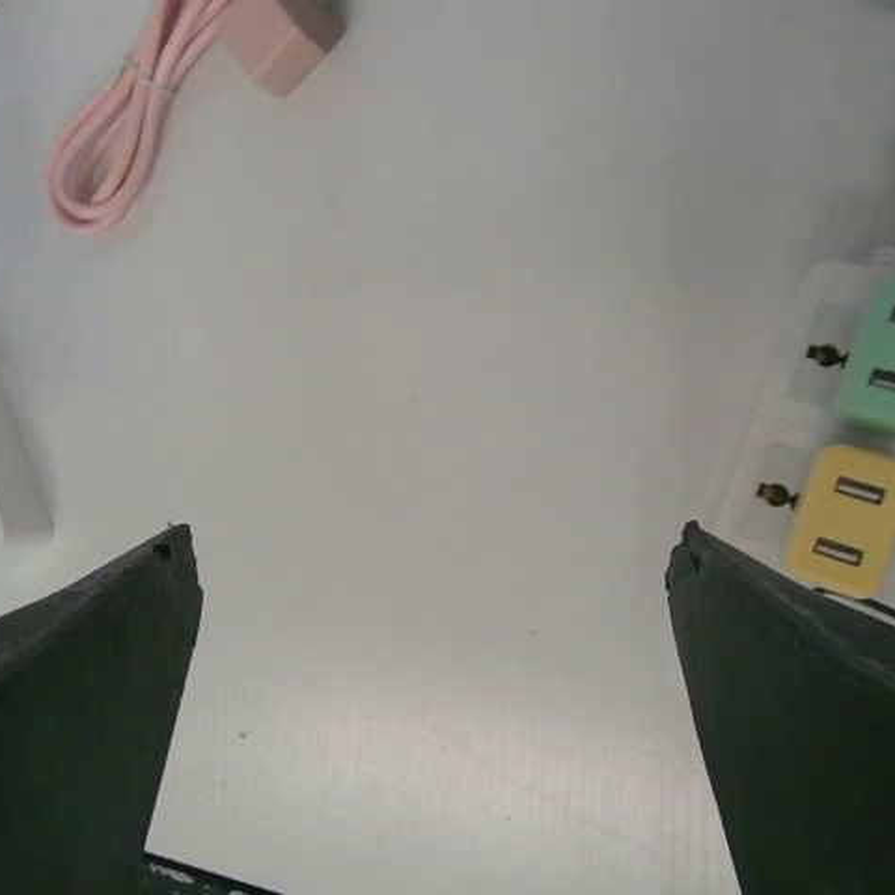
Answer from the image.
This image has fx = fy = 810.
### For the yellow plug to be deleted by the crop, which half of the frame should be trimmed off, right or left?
right

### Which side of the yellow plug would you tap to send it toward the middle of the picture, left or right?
right

